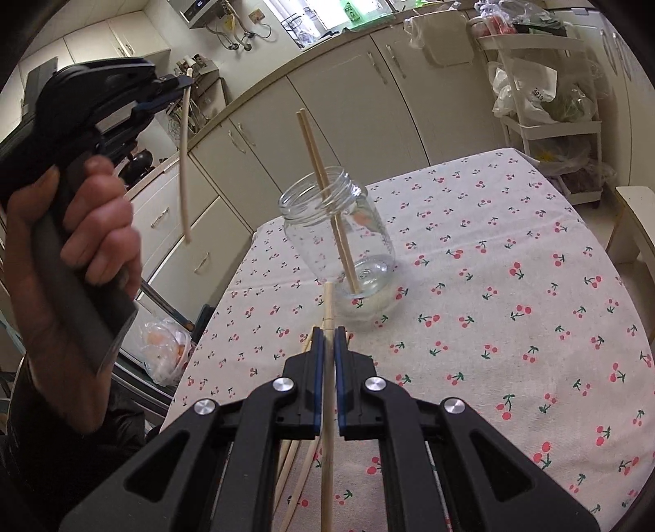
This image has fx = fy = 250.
Q: how far is the chopstick seen at column 335, row 224 from the jar seen at column 308, row 209 in real life
(Unit: centimeters) Just the number.
A: 2.4
Q: From the image, estimate how long the jar seen at column 308, row 209 really is. (Unit: centimeters) Just the number.
A: 13.1
Q: Is the jar seen at column 308, row 209 small enough across to fit a 5cm opening?
A: No
